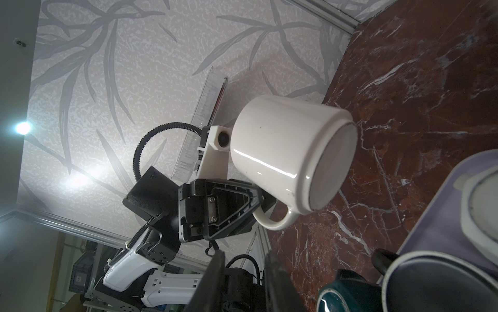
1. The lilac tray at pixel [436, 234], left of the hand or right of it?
The lilac tray? right.
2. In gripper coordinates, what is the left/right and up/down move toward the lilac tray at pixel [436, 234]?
Shift 9.0 inches right and 3.2 inches down.
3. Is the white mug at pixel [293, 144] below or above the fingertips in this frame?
In the frame, the white mug at pixel [293, 144] is above the fingertips.
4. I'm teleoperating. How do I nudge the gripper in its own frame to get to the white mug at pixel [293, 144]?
Shift 1.4 inches right, 1.6 inches up and 1.8 inches forward.
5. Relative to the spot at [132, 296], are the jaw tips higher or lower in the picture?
The jaw tips are higher in the picture.
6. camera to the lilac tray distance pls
Somewhere near 8.1 inches.
